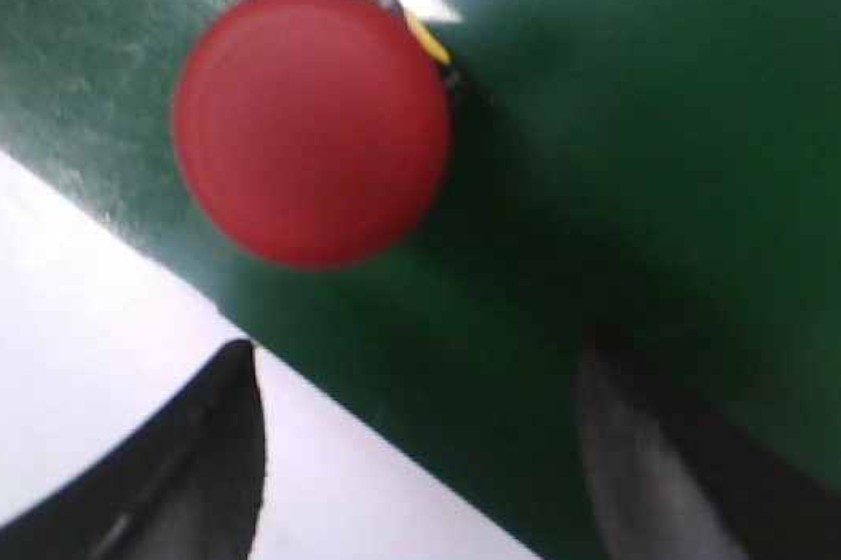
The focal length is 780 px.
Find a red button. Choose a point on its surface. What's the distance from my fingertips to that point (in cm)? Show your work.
Where the fingertips would meet: at (431, 393), depth ≈ 11.7 cm
Red button: at (311, 104), depth ≈ 10.2 cm
Forward = object depth - fingertip depth = 10.2 - 11.7 = -1.5 cm
Right of the fingertips ≈ -1.6 cm
Down from the fingertips ≈ -4.1 cm
Distance = √(forward² + right² + down²) = √((-1.5)² + (-1.6)² + (-4.1)²) = 4.6 cm
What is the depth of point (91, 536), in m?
0.067
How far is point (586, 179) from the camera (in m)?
0.179
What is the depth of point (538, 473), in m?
0.190
